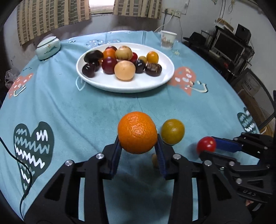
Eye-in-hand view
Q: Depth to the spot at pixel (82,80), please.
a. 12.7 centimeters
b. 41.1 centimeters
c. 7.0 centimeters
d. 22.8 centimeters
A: d. 22.8 centimeters
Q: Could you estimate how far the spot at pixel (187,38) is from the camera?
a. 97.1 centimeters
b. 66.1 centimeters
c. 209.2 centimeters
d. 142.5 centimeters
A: a. 97.1 centimeters
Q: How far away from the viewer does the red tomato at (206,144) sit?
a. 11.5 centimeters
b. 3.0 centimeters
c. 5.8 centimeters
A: a. 11.5 centimeters
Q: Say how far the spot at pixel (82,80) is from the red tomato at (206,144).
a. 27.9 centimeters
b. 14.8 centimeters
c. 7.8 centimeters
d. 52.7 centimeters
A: a. 27.9 centimeters
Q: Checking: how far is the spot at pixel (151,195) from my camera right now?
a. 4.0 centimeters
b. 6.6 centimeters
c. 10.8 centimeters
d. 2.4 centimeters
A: c. 10.8 centimeters
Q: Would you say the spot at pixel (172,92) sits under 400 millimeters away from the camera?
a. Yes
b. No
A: a. Yes
